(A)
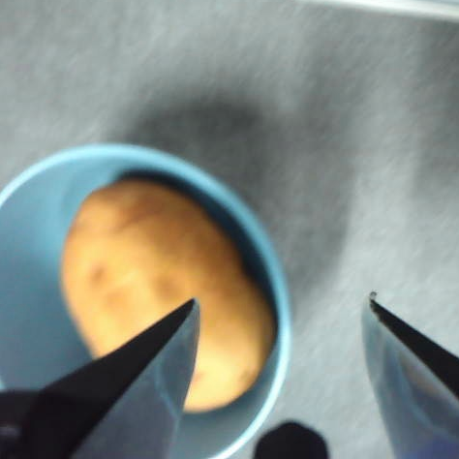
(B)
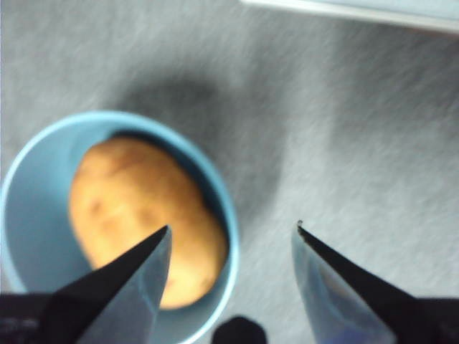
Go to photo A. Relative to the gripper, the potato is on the left.
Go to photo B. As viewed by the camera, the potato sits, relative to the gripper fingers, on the left.
